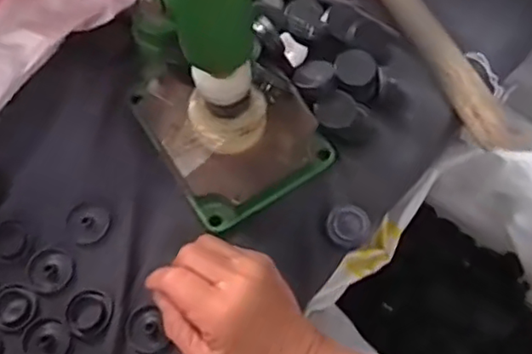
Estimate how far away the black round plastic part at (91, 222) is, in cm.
46.3
